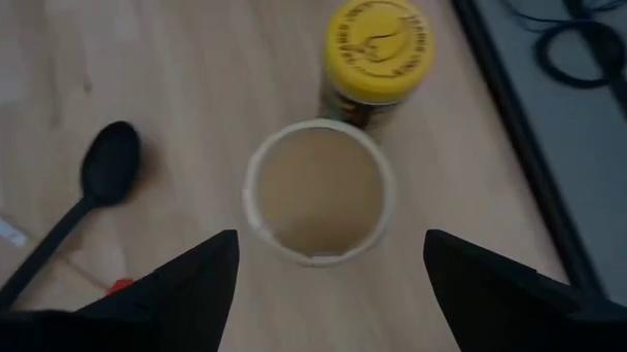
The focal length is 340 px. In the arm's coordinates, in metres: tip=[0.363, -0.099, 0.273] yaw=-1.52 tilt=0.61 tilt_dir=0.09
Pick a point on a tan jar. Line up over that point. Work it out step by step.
Tan jar: at (320, 190)
Going straight down, the gripper lands at: (329, 247)
Gap right in the image ≈ -0.003 m
Gap up in the image ≈ 0.023 m
Image right, in the arm's axes = (cos(yaw), sin(yaw)) = (cos(-1.52), sin(-1.52)) = (0.051, -0.999)
Image up, in the arm's axes = (-sin(yaw), cos(yaw)) = (0.999, 0.051)
Move = gap right × image right + gap up × image up = -0.003 × (0.051, -0.999) + 0.023 × (0.999, 0.051) = (0.023, 0.004) m
New position = tip + move = (0.363, -0.099) + (0.023, 0.004) = (0.386, -0.095) m
Distance to move = √(0.023² + 0.004²) = 0.023 m
Already lined up (within 0.02 m)? 0.023 ≥ 0.02, so no
